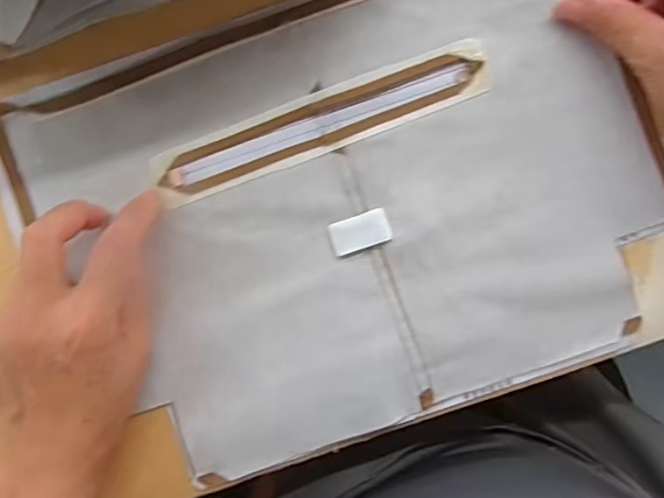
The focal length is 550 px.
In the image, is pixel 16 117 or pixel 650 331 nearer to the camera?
pixel 16 117

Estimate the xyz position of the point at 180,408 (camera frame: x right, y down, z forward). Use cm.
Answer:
(-8.7, 9.0, 31.5)

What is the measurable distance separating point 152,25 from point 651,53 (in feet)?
0.920

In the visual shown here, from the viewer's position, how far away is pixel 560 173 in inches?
12.64

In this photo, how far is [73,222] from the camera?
0.887ft

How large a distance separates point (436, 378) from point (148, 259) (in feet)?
0.575

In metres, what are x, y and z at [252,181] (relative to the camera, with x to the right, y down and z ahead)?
(-0.047, -0.039, 0.313)

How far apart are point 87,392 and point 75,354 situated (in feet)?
0.070

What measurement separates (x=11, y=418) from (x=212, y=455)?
0.354 feet

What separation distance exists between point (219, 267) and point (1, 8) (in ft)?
0.549

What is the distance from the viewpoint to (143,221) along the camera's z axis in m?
0.289

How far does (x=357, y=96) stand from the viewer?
0.312 m

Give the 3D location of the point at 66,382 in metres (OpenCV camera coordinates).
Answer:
(-0.128, 0.064, 0.261)

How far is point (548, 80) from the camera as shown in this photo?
0.317 m

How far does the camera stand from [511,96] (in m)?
0.318

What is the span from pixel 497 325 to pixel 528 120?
0.381 ft

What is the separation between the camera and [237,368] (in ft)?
1.035

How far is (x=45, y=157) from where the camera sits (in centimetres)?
30.0

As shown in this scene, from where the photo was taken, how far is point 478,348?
0.324 metres
